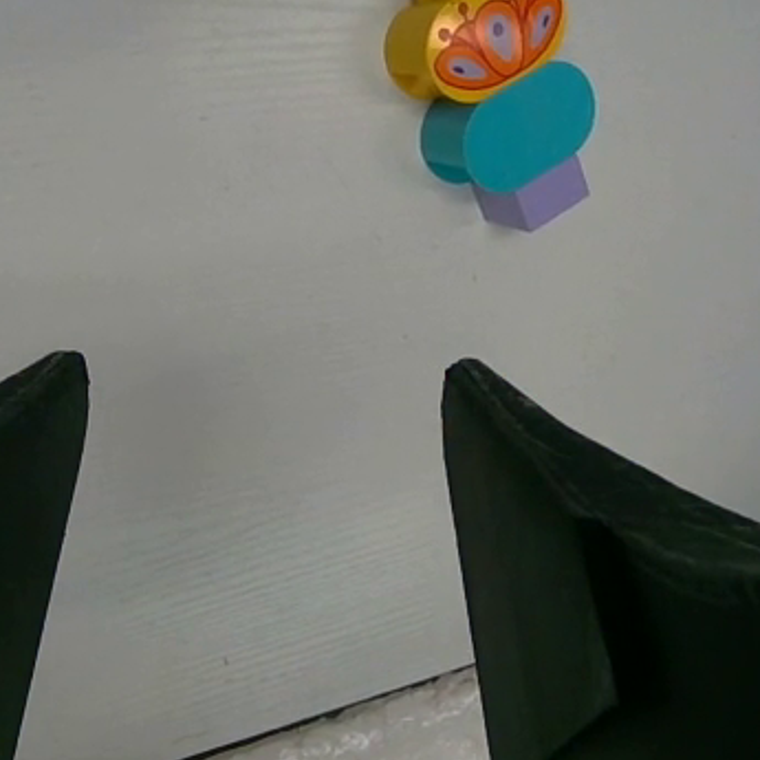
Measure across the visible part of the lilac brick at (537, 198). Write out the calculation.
Actual size ≈ 4.2 cm
Endpoints: (484, 215), (587, 183)
Size in pixels = √((587 - 484)² + (215 - 183)²) = 108 px
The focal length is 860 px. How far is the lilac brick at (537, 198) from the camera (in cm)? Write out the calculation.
Distance from the camera = focal length × actual size / size in pixels = 860 × 4.2 / 108 = 33.4 cm
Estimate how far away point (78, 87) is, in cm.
28.9
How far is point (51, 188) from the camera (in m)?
0.292
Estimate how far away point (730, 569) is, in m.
0.058
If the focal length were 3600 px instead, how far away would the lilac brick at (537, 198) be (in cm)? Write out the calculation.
Distance from the camera = focal length × actual size / size in pixels = 3600 × 4.2 / 108 = 140.0 cm
